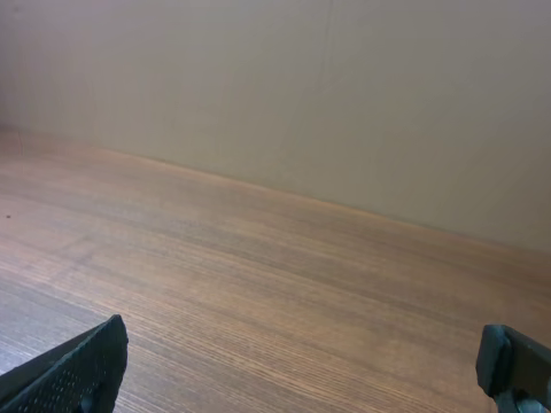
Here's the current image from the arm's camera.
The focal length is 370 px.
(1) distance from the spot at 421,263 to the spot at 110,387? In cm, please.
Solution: About 46.5 centimetres.
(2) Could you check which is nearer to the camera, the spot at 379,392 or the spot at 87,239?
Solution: The spot at 379,392 sits closer.
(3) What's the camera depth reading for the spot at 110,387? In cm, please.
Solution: Close to 9.1 centimetres.
